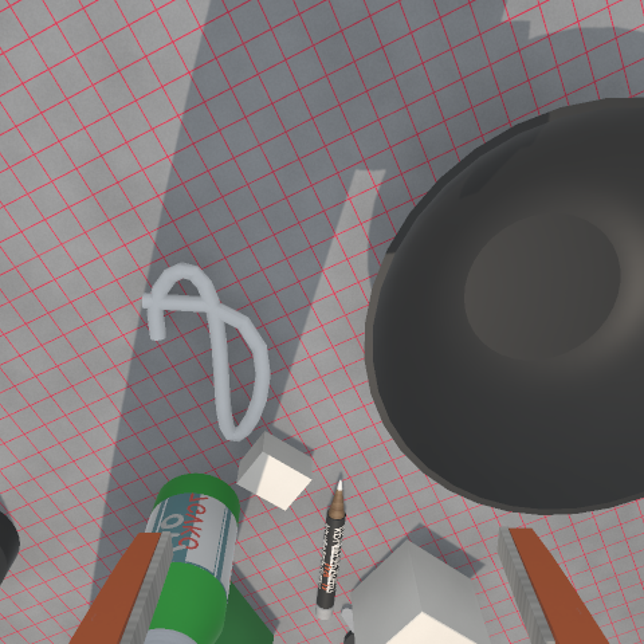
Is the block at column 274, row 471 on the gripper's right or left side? left
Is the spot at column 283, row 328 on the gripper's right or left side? left
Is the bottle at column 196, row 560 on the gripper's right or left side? left
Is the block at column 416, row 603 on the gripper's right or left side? right
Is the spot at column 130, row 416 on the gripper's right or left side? left
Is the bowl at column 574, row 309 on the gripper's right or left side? right
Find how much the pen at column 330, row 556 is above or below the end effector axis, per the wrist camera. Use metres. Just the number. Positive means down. 0.131
